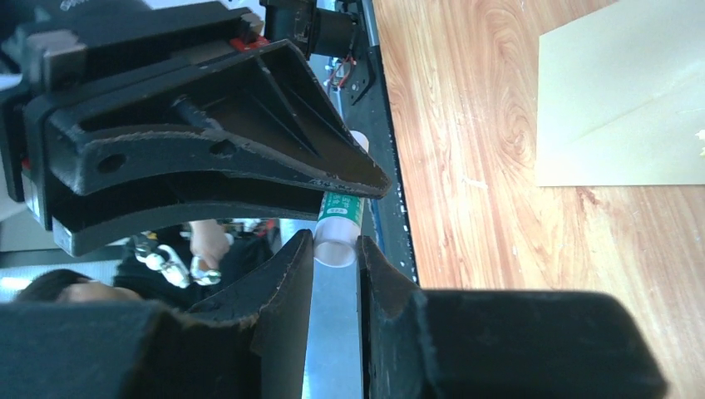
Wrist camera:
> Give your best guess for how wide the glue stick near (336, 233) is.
0.019 m
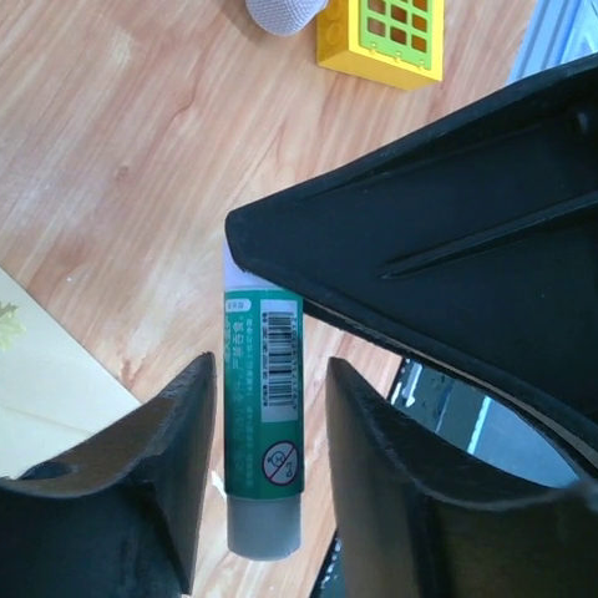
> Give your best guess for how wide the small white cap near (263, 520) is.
0.016 m
